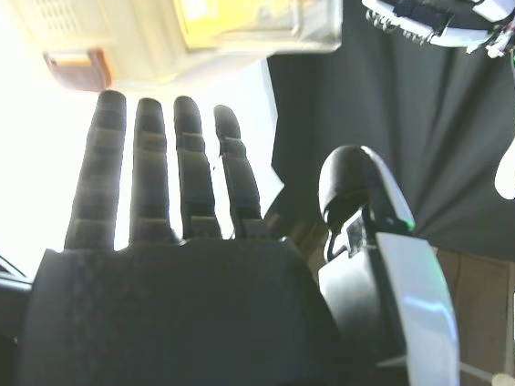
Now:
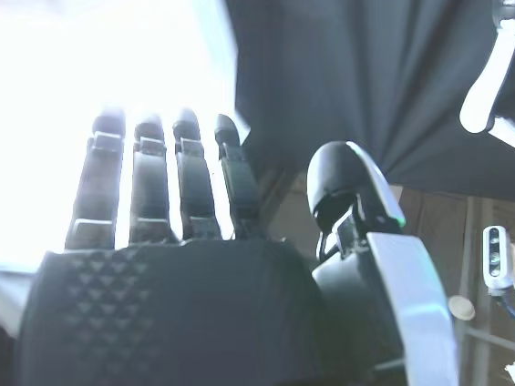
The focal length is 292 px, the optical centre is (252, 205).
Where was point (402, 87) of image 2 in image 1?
[432, 153]
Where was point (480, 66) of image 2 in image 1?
[509, 135]
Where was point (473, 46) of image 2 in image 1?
[501, 117]
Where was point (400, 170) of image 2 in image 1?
[433, 232]
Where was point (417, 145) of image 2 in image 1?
[449, 208]
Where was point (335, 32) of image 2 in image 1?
[368, 102]
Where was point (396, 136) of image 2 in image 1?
[427, 198]
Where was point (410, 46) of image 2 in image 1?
[439, 116]
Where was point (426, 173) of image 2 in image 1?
[459, 236]
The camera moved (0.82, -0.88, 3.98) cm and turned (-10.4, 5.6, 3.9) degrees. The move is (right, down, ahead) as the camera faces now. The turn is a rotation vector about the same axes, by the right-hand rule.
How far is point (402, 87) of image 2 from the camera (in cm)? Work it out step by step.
Same point in image 1: (432, 153)
Lens distortion: small
With the camera's turn undone = (432, 153) rotated by (10.4, -5.6, -3.9) degrees = (397, 89)
Disparity in x = 397 - 402 = -5 px, too small to triangulate
Estimated depth ≈ 79.7 cm
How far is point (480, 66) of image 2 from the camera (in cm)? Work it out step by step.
Same point in image 1: (509, 135)
Lens distortion: too large to triangulate
Estimated depth ≈ 69.8 cm
